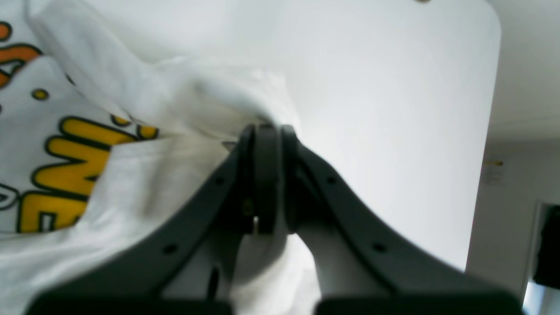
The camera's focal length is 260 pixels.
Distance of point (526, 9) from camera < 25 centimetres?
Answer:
nope
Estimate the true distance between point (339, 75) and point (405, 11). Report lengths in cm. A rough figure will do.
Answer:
Estimated: 17 centimetres.
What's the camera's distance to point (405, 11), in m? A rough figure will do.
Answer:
Maybe 0.40 metres.
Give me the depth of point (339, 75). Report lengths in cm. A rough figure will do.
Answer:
Point (339, 75) sits about 35 centimetres away.
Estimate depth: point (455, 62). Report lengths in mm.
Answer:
About 441 millimetres.
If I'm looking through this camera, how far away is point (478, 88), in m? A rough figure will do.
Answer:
Point (478, 88) sits about 0.46 metres away.
